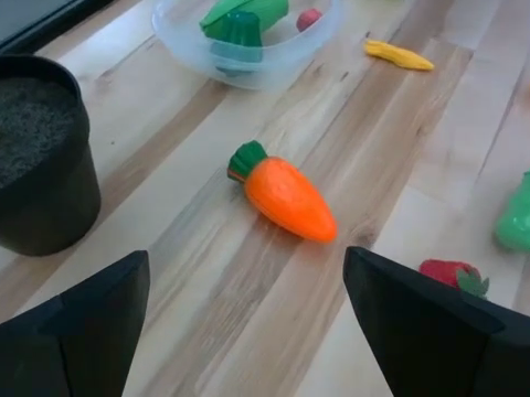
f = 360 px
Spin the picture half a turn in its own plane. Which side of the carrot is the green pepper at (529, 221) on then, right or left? left
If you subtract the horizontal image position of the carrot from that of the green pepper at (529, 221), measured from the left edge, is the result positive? yes
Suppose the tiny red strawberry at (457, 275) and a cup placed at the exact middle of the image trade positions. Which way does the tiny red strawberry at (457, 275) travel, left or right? left
